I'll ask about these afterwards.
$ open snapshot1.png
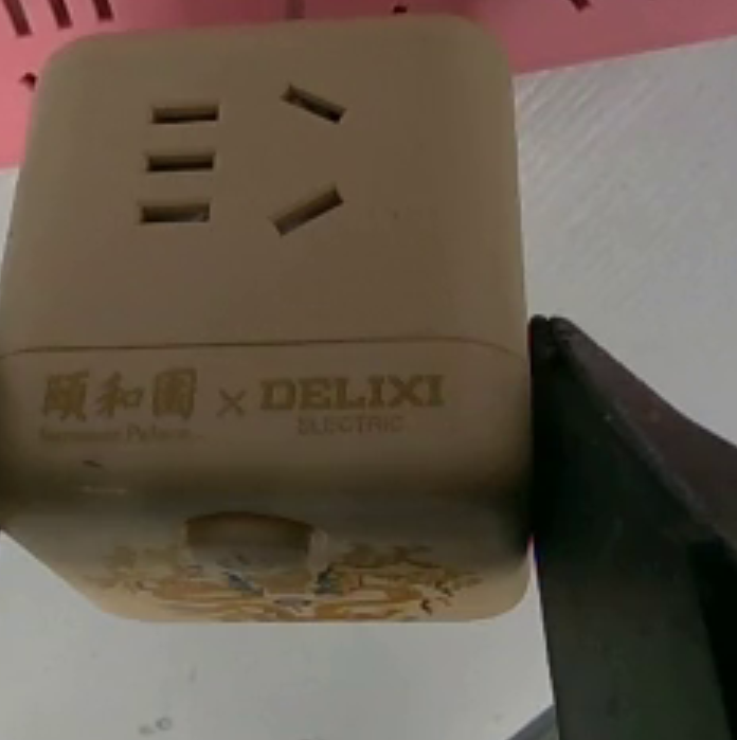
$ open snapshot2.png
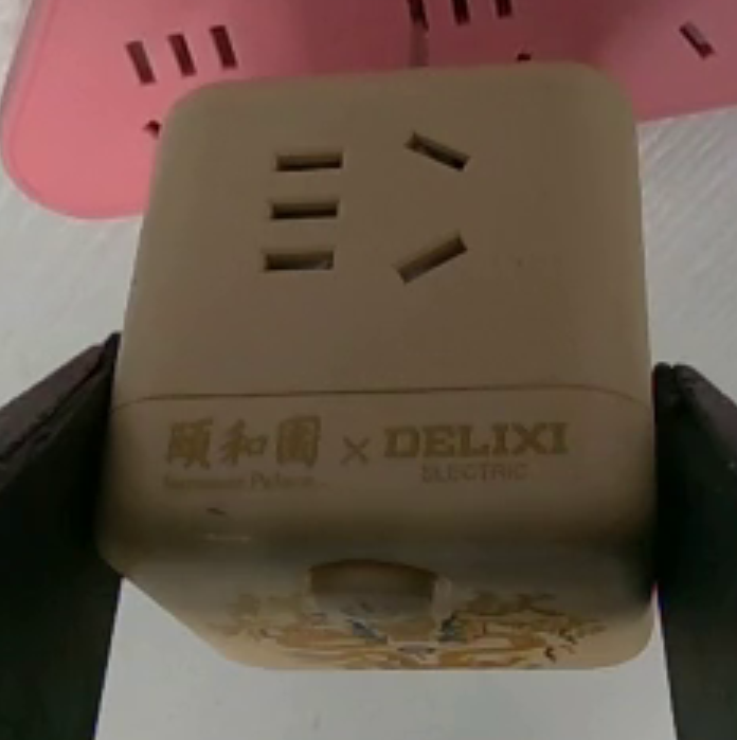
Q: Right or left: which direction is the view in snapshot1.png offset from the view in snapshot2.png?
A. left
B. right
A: B. right
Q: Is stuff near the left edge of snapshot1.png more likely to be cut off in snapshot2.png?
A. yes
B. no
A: B. no
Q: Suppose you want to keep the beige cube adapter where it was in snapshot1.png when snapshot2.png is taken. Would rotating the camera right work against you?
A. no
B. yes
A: A. no
